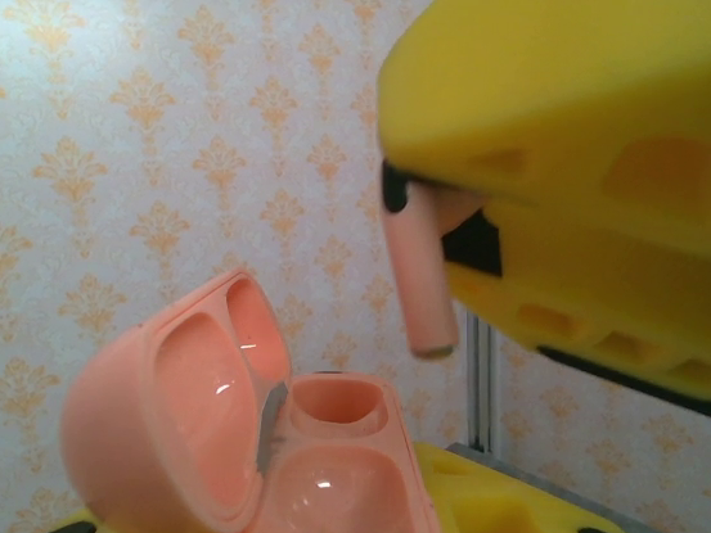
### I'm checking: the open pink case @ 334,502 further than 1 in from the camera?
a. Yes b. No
a

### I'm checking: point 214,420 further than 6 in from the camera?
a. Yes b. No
b

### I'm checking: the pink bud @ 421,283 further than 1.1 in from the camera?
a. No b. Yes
b

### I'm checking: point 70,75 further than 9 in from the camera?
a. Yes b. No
a

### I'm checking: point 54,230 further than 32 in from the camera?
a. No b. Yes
a

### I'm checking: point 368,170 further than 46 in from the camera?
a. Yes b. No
b

